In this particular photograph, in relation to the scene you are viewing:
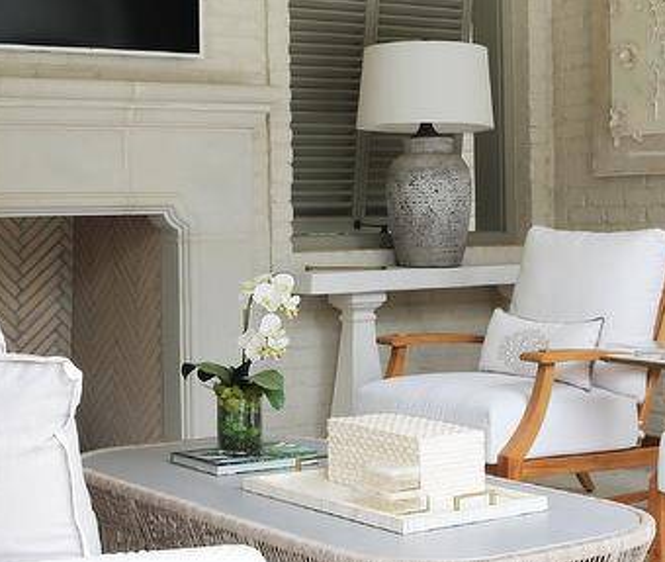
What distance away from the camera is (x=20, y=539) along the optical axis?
6.43 ft

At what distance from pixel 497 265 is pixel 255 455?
9.17ft

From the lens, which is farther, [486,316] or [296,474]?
[486,316]

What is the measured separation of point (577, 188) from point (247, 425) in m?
3.24

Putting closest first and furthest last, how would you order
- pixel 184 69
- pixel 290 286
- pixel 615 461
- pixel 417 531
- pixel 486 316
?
1. pixel 417 531
2. pixel 290 286
3. pixel 615 461
4. pixel 184 69
5. pixel 486 316

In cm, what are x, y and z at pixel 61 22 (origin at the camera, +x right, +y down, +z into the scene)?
(-98, -94, 522)

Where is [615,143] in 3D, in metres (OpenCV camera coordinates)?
(1.18, -0.58, 6.29)

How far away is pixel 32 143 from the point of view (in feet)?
16.3

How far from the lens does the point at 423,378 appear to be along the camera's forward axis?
4.91 meters

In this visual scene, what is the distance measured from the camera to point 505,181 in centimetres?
666

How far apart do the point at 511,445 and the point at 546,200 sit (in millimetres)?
2393

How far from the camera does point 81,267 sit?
6.00 m

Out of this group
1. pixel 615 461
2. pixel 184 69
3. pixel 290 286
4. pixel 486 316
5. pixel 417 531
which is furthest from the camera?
pixel 486 316

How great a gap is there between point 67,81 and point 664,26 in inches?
98.1

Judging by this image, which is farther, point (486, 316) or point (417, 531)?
point (486, 316)

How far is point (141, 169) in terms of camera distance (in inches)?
206

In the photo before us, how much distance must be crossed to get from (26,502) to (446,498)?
1.35 metres

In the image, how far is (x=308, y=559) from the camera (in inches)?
116

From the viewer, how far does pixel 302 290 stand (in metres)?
5.66

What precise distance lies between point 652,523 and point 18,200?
8.68 ft

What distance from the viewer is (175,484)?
11.4ft

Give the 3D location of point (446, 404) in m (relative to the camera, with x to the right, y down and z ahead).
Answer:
(0.35, 0.38, 4.64)
